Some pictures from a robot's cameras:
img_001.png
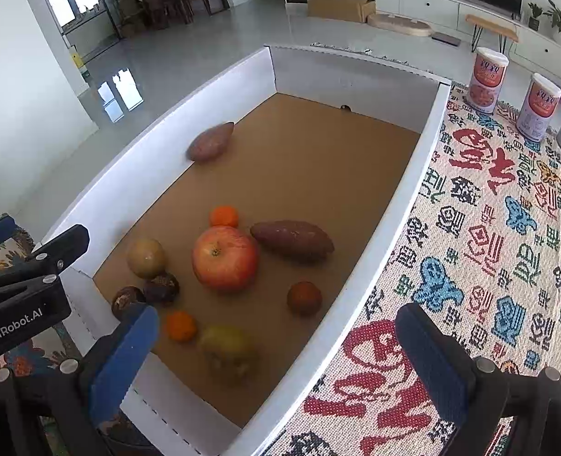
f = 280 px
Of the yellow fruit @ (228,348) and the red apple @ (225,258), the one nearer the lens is the yellow fruit.
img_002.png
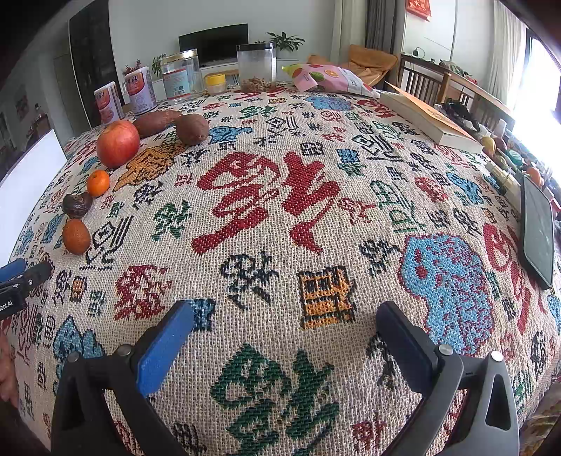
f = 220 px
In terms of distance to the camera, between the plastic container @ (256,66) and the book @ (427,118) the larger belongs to the plastic container.
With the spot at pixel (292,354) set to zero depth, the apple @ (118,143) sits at 9.1 centimeters.
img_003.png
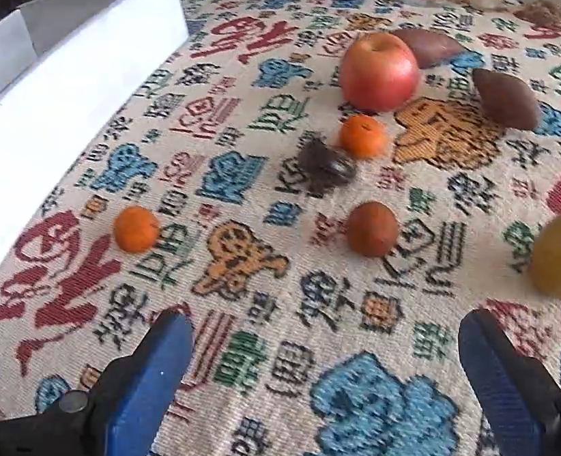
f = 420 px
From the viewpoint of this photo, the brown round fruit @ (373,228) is 21.9 centimeters away.
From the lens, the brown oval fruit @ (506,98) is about 27.8 centimeters away.
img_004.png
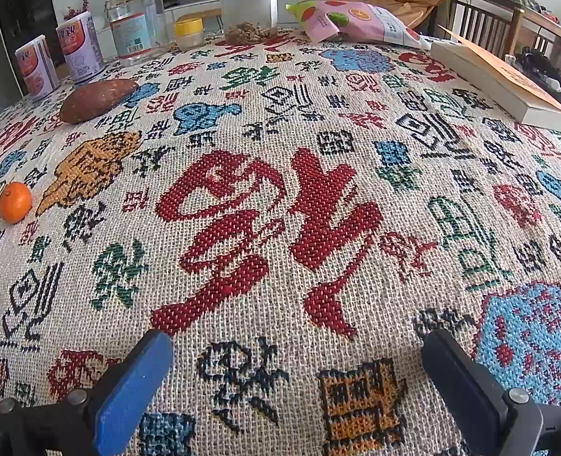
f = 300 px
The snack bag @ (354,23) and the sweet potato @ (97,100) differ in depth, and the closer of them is the sweet potato.
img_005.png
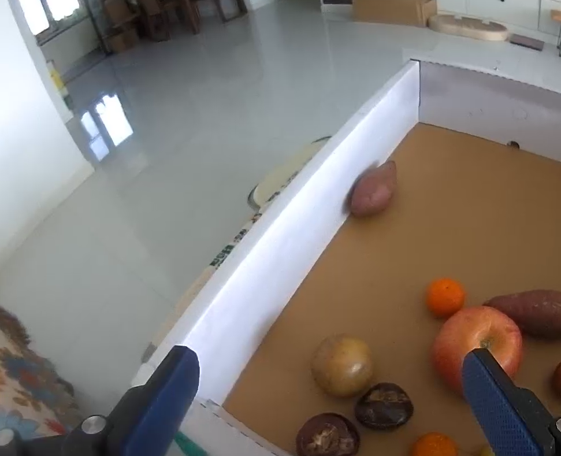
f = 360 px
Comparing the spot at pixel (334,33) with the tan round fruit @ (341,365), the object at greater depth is the spot at pixel (334,33).
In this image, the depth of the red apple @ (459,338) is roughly 20.7 centimeters.
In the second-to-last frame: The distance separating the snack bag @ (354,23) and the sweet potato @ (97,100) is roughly 33.2 centimeters.
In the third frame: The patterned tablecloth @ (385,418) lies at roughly 17.8 centimeters from the camera.
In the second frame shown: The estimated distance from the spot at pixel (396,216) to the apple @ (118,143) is 31.0 centimeters.
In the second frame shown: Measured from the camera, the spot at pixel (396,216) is 15.2 centimeters away.
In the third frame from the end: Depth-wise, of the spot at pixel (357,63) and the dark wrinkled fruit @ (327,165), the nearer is the dark wrinkled fruit @ (327,165).
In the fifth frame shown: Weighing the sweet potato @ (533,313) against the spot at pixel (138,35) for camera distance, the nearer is the sweet potato @ (533,313).
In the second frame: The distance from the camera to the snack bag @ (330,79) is 34.0 centimeters.
